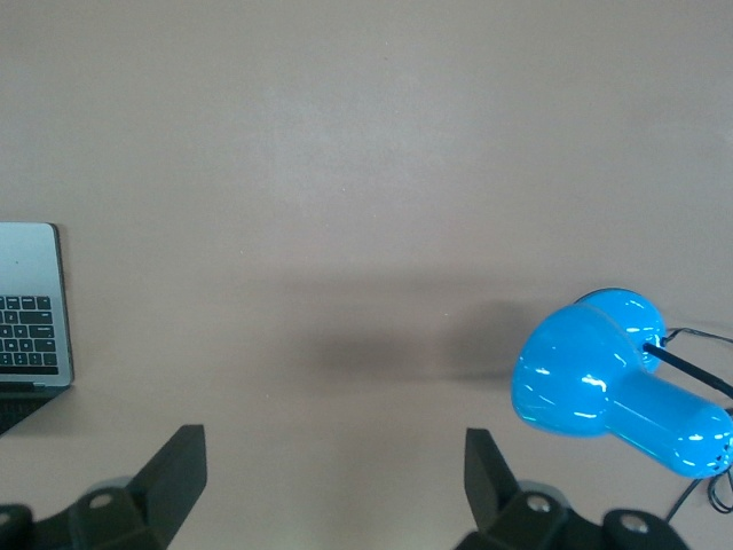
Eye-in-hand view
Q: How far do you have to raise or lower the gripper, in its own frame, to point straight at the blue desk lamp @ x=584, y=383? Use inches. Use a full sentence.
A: The gripper's vertical error to the blue desk lamp @ x=584, y=383, expressed in its own frame, is 1.6 in down.
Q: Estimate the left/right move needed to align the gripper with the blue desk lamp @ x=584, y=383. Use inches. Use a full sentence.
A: The sideways correction needed to align the end effector with the blue desk lamp @ x=584, y=383 is 6.9 in to the right.
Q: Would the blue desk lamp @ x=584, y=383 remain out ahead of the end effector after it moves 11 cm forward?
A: Yes.
